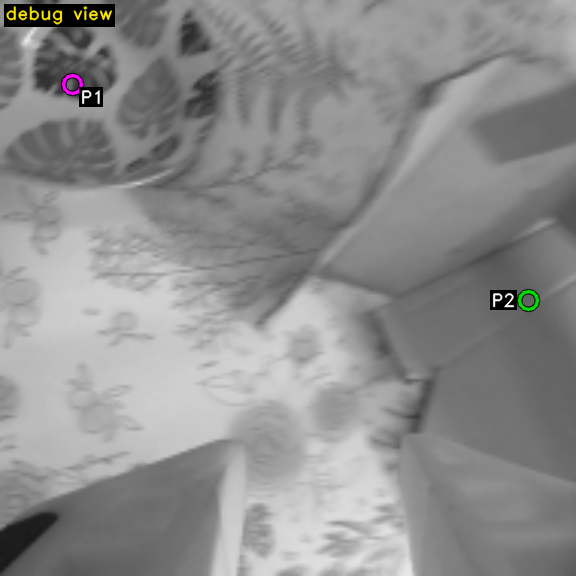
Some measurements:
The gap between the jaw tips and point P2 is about 30cm.
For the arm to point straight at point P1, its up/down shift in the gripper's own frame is 6cm up.
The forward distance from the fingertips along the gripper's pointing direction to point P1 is 17cm.
